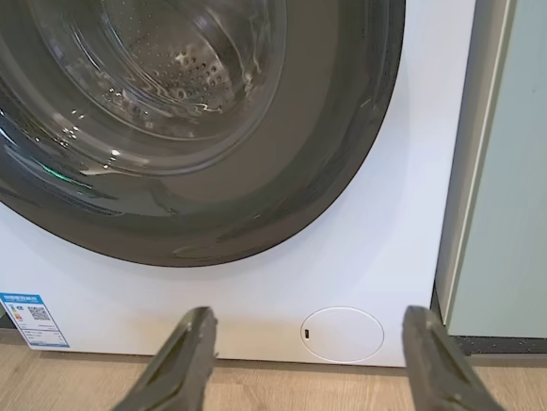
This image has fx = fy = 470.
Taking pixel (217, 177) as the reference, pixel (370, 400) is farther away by 0.136 metres.
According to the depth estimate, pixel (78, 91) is 0.513 metres from the camera.
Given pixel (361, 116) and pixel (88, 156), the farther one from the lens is pixel (88, 156).
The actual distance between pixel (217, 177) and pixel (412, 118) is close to 0.203 metres.
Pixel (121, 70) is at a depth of 0.497 metres.
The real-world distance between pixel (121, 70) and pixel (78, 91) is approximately 0.056 metres.
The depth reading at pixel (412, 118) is 0.447 metres.
